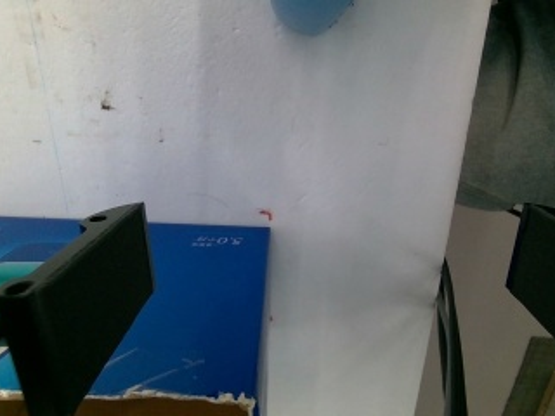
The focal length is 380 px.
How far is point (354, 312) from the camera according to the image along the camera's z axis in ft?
1.03

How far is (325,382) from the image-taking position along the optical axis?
341mm

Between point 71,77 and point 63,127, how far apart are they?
0.04 m

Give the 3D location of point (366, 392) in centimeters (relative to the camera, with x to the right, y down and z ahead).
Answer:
(8.3, 17.2, 34.6)

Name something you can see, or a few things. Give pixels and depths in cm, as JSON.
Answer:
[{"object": "blue carton", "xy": [191, 304], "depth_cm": 19.4}]

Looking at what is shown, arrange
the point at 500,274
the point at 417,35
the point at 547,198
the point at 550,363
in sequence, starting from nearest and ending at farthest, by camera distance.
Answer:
the point at 417,35 < the point at 547,198 < the point at 500,274 < the point at 550,363

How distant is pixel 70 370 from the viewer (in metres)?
0.07

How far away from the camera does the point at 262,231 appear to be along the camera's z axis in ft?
0.92

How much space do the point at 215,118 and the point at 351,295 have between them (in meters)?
0.18

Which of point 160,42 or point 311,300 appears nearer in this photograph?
point 160,42

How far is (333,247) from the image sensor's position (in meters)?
0.29

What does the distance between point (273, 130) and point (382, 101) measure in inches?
3.10

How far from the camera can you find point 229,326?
0.18 m

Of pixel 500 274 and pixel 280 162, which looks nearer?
pixel 280 162

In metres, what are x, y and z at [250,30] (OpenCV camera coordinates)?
(-0.017, -0.116, 0.245)

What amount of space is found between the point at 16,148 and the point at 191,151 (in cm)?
12.3

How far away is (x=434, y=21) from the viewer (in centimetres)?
24.1

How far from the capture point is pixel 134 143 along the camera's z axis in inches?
10.67
